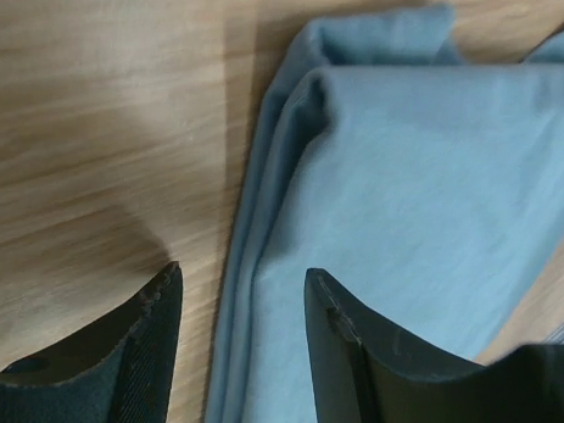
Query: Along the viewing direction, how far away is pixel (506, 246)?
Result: 26.0 centimetres
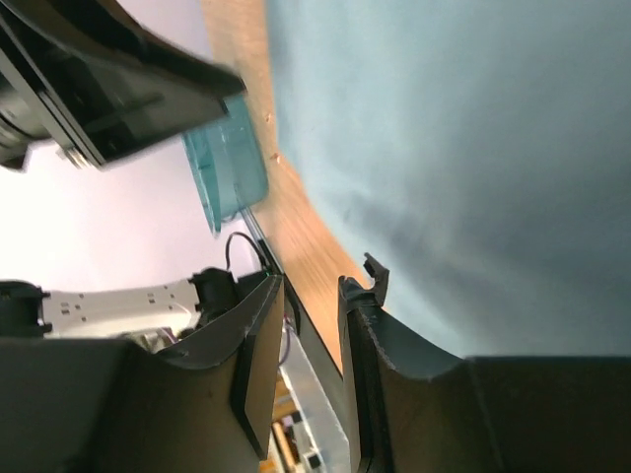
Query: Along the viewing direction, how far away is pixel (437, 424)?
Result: 4.4 centimetres
